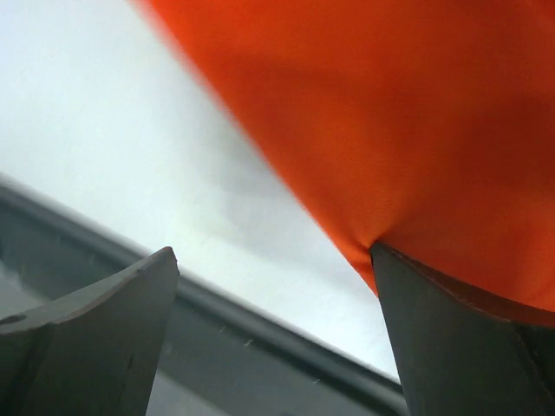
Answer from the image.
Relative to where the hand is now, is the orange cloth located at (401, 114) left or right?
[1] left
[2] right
2
